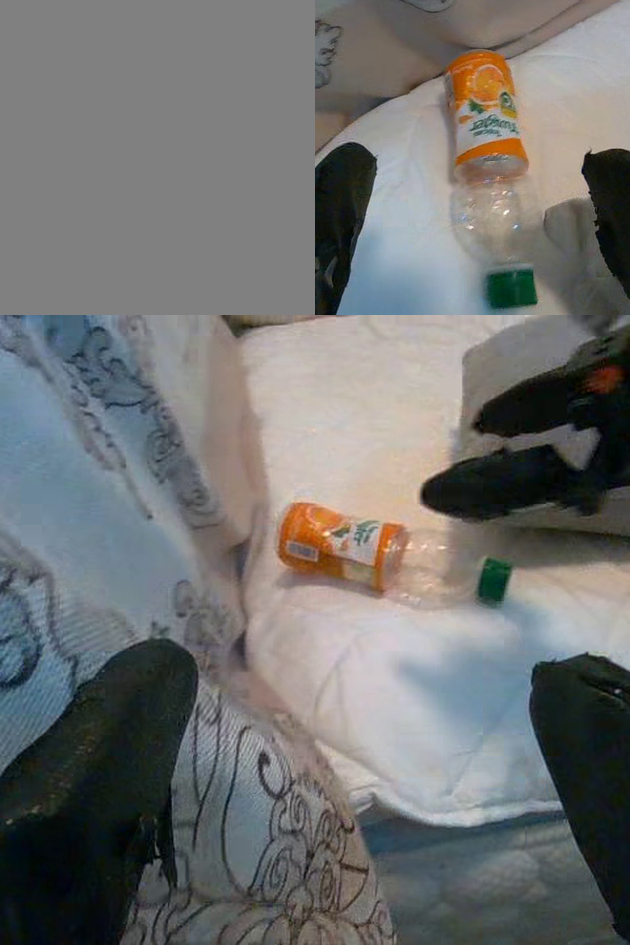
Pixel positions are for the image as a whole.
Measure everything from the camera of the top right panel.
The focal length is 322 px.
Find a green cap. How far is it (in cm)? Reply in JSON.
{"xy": [511, 286], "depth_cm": 20.6}
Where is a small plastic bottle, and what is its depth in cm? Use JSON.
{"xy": [489, 154], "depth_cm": 22.5}
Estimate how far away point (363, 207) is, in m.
0.092
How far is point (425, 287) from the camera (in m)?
0.213
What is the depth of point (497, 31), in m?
0.315
